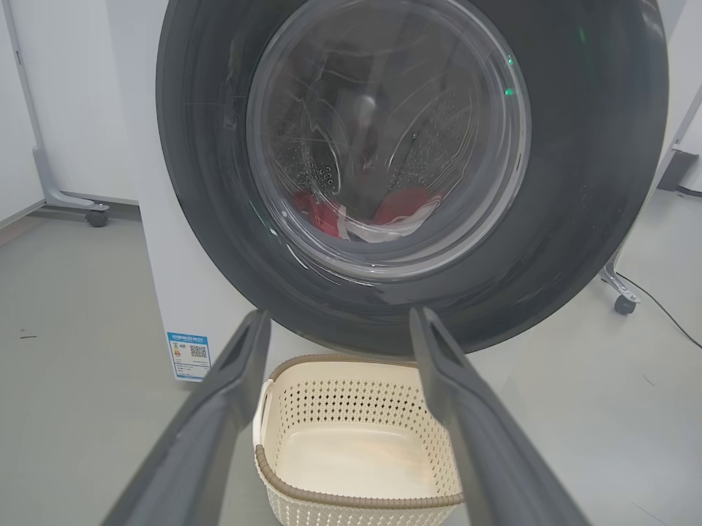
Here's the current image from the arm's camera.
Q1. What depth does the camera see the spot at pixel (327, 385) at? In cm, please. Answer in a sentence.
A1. From where the picture was taken, the spot at pixel (327, 385) is about 52.3 cm away.

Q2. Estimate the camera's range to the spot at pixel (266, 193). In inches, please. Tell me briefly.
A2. The depth of the spot at pixel (266, 193) is 16.8 in.

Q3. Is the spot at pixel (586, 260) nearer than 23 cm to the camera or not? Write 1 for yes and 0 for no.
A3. 0

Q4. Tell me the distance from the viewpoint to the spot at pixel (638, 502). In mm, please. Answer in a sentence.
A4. The z-distance from the camera to the spot at pixel (638, 502) is 545 mm.

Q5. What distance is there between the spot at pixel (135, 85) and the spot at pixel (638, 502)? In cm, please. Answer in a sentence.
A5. In the real scene, the spot at pixel (135, 85) and the spot at pixel (638, 502) are separated by 89.8 cm, point to point.

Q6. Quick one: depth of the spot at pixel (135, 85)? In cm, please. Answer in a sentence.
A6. The distance between the lens and the spot at pixel (135, 85) is 35.3 cm.

